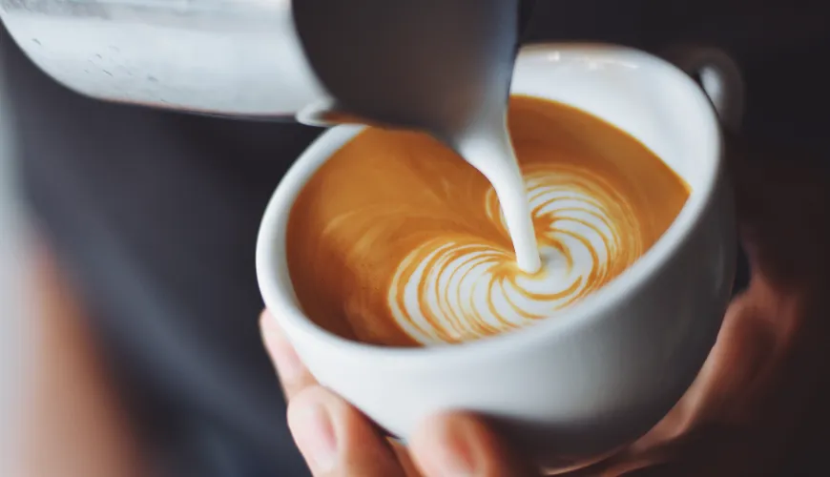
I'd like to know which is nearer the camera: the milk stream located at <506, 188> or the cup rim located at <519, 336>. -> The cup rim
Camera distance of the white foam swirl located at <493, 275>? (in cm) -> 30.9 cm
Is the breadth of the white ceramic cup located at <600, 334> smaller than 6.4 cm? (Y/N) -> N
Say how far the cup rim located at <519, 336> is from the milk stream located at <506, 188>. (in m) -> 0.057 m
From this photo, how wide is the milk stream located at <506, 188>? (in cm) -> 0.7 cm
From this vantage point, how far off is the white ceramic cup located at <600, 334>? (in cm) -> 23.8 cm
